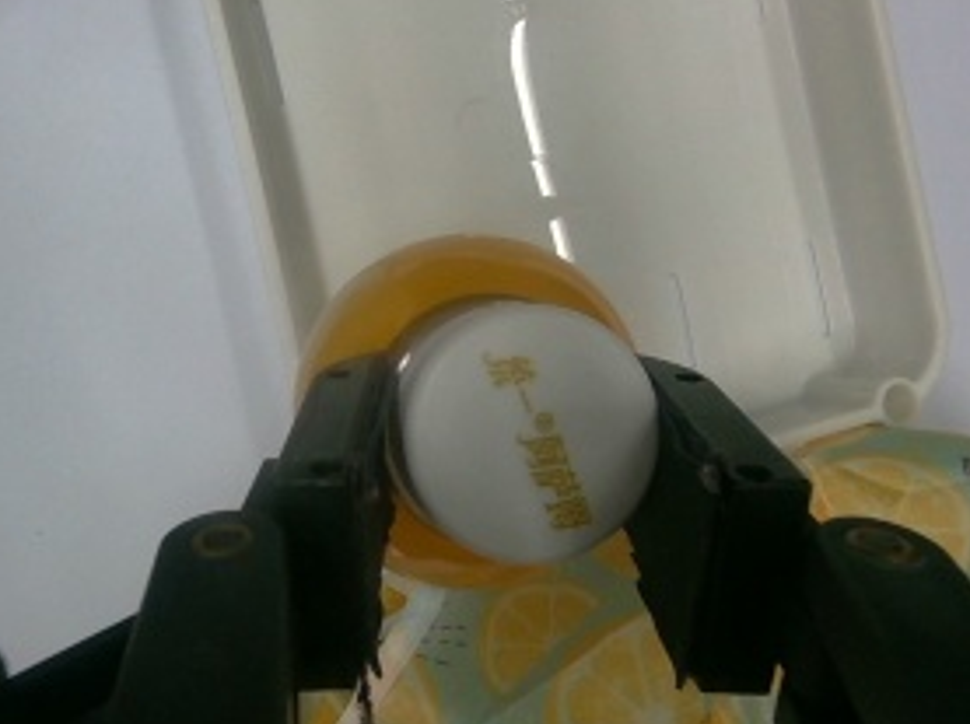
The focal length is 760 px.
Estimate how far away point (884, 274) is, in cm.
25.9
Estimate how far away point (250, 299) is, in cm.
24.4
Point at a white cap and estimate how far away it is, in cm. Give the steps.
Position in the image: (527, 389)
Endpoints: (400, 431), (656, 431)
Size in the image = 656 - 400 = 256 px
Physical size: about 3.1 cm
Depth = focal length * physical size / size in the image = 760 * 3.1 / 256 = 9.2 cm
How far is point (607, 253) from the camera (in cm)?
26.0
